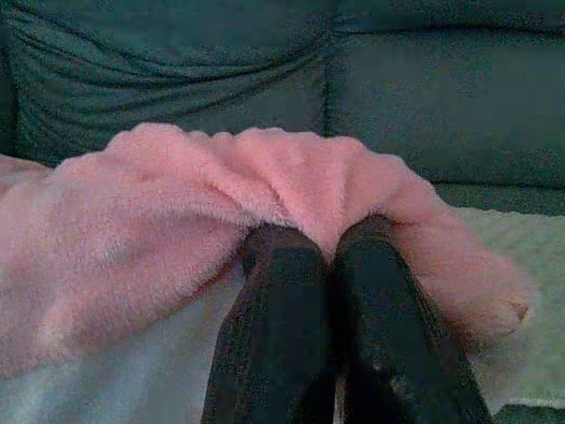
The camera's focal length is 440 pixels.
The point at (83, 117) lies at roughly 23.3 inches from the camera.
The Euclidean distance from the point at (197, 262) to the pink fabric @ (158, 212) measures 0.6 inches.
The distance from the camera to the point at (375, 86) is 23.7 inches.
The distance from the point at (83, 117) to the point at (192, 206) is 22.5 inches.
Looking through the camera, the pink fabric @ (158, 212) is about 3.8 inches away.
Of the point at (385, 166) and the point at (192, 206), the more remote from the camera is the point at (385, 166).
